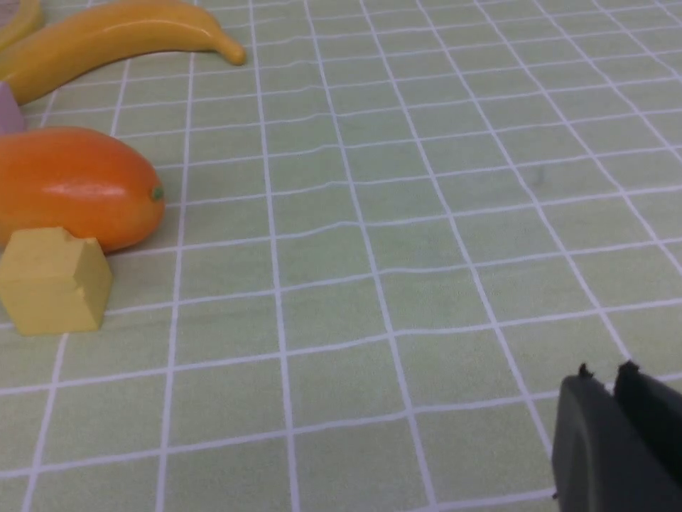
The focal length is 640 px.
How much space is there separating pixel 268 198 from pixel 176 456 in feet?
0.527

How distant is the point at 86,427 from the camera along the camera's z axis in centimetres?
25.5

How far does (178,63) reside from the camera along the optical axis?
0.486m

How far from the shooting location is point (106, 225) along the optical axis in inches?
11.88

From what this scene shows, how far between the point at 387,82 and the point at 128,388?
0.280 metres

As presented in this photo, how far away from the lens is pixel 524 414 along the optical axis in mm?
247

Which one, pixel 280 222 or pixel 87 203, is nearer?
pixel 87 203

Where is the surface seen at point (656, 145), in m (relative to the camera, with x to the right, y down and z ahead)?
(0.185, -0.065, 0.378)

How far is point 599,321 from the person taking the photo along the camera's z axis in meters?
0.282

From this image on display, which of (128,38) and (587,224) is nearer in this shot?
(587,224)

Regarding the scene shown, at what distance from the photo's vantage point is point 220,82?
462 mm

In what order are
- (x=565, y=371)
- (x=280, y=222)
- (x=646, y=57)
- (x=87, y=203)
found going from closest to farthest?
(x=565, y=371)
(x=87, y=203)
(x=280, y=222)
(x=646, y=57)

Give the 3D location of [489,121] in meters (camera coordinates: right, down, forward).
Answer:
(0.093, -0.085, 0.407)

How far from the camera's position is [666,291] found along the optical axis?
0.962 ft

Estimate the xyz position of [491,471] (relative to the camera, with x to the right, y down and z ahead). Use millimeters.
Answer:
(54, 77, 230)

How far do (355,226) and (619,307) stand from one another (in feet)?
0.436

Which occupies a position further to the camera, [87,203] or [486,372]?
[87,203]

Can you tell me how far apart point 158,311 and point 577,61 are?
1.110 feet

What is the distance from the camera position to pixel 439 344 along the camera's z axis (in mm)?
275

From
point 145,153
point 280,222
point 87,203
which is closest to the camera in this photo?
point 87,203

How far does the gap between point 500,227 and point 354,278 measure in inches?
3.25

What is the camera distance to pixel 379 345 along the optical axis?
27.6cm

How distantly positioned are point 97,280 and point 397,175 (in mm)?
171
